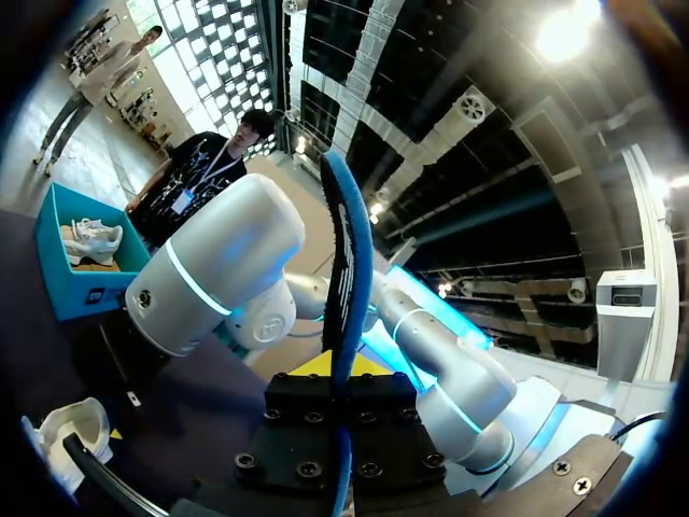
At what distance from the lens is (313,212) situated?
2257 mm

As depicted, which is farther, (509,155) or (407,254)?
(407,254)

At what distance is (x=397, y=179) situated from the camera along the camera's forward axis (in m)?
5.894

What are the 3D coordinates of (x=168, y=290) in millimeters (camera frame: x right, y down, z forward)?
(-138, 21, 141)

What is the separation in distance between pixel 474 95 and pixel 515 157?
145.0 cm

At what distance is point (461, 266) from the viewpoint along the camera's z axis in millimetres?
6425

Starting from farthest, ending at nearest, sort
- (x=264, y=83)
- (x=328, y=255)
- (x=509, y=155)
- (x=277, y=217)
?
(x=264, y=83), (x=509, y=155), (x=328, y=255), (x=277, y=217)

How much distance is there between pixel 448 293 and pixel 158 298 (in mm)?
8620

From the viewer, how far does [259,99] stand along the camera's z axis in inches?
234.55

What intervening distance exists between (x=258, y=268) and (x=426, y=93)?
5.092 m

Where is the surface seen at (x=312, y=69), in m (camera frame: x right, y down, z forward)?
(-0.807, -5.269, 4.469)

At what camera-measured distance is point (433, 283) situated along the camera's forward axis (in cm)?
779.8

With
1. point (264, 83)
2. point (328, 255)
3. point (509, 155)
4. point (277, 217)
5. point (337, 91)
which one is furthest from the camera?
point (264, 83)

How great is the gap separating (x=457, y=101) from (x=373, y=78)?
6.558ft

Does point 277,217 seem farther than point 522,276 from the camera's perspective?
No

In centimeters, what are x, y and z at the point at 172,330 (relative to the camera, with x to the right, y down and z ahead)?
(-14.3, 5.6, 14.7)

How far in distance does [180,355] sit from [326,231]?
2.093 meters

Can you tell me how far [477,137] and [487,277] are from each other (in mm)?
4164

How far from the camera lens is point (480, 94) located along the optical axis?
2644 millimetres

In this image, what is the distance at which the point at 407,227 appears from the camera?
23.438 feet

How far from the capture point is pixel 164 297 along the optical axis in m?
0.140

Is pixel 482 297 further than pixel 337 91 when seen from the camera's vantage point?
Yes

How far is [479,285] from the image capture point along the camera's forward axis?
6.410 meters
